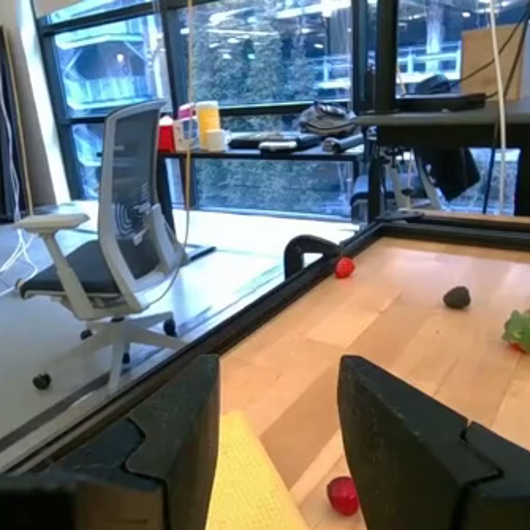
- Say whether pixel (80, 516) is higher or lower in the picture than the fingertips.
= lower
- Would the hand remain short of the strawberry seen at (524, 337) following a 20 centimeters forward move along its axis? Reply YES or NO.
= YES
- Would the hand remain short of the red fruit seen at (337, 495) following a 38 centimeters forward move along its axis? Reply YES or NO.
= NO
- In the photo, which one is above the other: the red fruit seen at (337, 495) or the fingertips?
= the fingertips
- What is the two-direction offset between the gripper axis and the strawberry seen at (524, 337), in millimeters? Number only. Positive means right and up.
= (249, -143)
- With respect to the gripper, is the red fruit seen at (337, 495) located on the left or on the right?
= right
